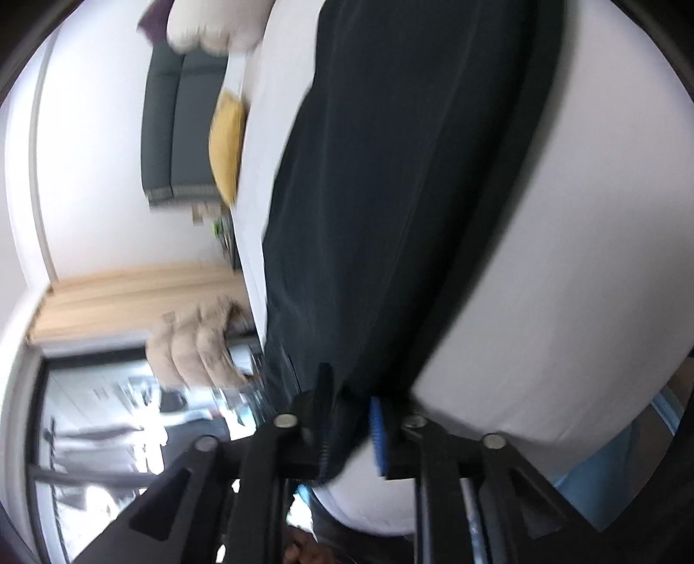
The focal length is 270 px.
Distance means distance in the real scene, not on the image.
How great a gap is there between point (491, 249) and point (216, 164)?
3.724ft

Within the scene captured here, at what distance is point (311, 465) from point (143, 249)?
2539mm

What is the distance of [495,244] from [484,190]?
0.055 feet

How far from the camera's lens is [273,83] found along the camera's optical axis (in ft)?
1.24

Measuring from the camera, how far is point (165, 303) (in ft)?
5.33

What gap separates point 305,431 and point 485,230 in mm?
86

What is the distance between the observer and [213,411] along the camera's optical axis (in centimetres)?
239.1

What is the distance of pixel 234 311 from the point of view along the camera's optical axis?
5.218ft

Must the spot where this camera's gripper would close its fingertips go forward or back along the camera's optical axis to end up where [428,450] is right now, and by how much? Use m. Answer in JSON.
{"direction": "back", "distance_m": 0.063}

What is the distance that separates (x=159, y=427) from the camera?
2172 mm

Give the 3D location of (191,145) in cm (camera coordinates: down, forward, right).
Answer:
(-112.7, 143.2, -113.7)

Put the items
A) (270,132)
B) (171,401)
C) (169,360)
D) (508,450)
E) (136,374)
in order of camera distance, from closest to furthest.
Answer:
(508,450) < (270,132) < (169,360) < (136,374) < (171,401)

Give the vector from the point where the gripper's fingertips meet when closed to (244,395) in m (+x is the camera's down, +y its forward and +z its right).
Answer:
(0.608, 1.524, -0.712)

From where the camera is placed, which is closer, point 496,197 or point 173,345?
point 496,197

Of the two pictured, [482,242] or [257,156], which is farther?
[257,156]

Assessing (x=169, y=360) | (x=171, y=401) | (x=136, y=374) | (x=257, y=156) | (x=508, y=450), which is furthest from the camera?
(x=171, y=401)

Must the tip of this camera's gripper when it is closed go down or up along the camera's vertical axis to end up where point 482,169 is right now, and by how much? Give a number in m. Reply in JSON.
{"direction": "up", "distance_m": 0.074}

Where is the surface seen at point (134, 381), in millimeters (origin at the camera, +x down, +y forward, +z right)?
(723, 1762, -1945)

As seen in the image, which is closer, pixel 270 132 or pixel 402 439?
pixel 402 439

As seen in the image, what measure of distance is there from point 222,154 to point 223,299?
0.93 meters

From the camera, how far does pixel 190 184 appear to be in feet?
5.32

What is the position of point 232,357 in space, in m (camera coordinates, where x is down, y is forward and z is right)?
(0.364, 1.592, -0.752)

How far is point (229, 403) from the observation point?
176.2cm

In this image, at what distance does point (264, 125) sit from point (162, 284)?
1884 millimetres

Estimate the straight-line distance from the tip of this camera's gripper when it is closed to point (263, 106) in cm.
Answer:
61.4

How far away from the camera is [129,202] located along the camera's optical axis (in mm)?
1496

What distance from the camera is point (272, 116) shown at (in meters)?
0.39
